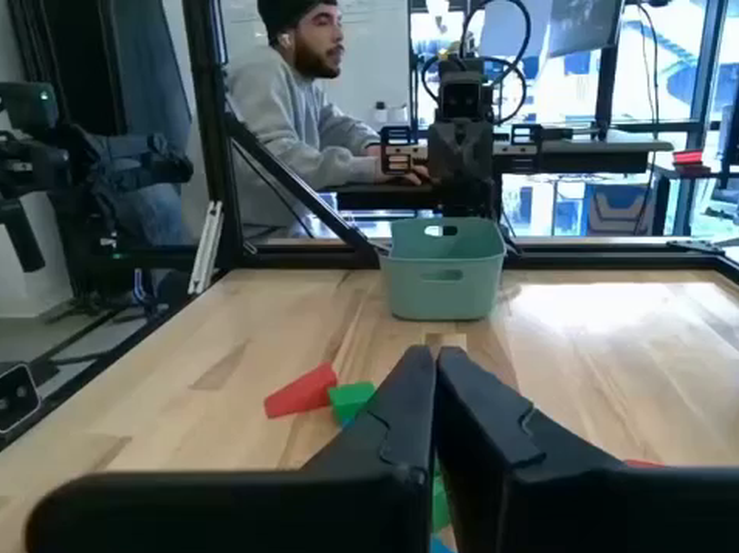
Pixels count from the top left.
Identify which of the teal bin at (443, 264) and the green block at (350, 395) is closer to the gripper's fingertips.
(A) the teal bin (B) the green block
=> B
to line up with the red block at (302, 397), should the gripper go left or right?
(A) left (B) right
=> A
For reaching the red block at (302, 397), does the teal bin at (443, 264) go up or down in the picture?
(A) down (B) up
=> A
